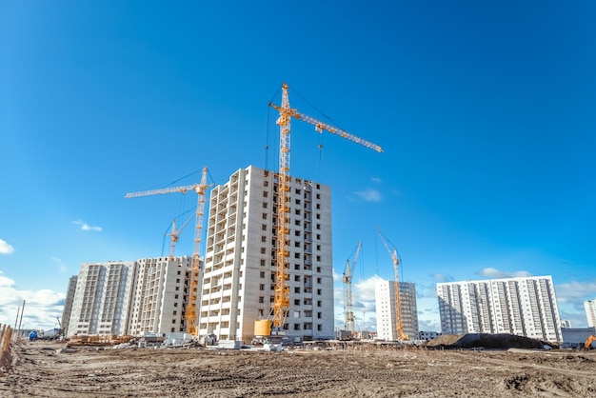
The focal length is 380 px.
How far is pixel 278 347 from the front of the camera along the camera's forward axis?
47219 mm

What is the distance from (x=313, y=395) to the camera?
1448 centimetres

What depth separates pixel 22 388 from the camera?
1518 cm

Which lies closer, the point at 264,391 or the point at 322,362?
the point at 264,391

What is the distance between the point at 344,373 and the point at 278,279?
54069mm

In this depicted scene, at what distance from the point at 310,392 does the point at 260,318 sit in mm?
60331

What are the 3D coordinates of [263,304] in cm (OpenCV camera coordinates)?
(-688, 2083, 7494)

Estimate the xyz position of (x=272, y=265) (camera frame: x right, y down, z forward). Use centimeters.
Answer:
(-527, 1382, 7906)

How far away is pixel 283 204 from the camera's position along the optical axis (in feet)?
257

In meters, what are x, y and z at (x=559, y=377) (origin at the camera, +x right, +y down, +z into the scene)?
(14.04, 9.59, 20.33)

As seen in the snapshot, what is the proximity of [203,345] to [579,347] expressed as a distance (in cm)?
6061

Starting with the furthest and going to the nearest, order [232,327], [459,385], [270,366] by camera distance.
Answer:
[232,327] > [270,366] > [459,385]

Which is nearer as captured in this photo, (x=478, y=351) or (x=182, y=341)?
(x=478, y=351)

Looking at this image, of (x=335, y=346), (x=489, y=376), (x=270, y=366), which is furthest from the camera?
(x=335, y=346)

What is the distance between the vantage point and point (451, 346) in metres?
58.2

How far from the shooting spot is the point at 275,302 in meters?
73.3

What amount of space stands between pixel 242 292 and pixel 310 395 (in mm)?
61672

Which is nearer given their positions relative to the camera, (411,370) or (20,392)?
(20,392)

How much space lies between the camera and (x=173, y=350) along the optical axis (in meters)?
45.1

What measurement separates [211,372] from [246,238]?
56.3 metres

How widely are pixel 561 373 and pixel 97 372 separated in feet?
89.3

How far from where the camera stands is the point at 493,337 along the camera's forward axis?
58469mm

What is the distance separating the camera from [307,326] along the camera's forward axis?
76.9 metres
